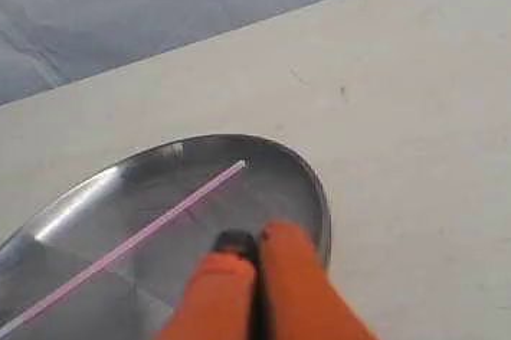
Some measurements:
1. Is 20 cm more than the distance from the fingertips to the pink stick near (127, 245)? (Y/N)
N
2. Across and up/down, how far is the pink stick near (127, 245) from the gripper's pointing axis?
left: 8.1 cm / down: 18.6 cm
